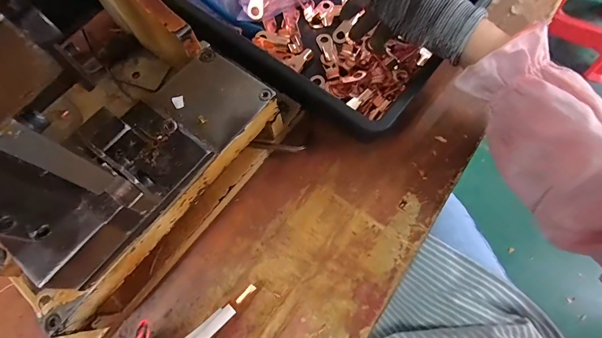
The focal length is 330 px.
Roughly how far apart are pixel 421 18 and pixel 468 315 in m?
0.371

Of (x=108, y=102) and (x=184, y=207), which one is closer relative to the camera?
(x=184, y=207)

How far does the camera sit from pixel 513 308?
16.63 inches

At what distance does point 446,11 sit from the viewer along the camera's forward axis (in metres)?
0.268

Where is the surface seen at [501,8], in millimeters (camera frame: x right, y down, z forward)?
(252, -202, 412)

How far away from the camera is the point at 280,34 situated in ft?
1.301

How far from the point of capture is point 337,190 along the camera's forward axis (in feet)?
1.119

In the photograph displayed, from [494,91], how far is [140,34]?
1.233ft

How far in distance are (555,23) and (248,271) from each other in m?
1.222

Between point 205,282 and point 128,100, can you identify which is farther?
point 128,100

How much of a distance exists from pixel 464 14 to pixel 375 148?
5.59 inches

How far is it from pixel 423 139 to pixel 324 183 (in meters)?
0.117

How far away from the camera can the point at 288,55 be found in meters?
0.393

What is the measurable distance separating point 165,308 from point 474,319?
14.79 inches

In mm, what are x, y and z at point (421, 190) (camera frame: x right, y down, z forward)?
(123, 22, 335)

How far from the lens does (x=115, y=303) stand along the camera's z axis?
29.8 cm

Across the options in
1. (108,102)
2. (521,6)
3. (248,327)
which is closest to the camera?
(248,327)

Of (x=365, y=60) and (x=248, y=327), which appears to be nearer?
(x=248, y=327)

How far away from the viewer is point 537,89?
256mm

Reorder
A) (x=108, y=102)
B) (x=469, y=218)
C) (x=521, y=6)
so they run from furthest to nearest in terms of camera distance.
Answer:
(x=469, y=218)
(x=521, y=6)
(x=108, y=102)

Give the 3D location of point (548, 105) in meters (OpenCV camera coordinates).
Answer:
(0.190, -0.048, 0.252)

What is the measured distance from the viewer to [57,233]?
207 mm

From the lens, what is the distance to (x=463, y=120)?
35.5 cm
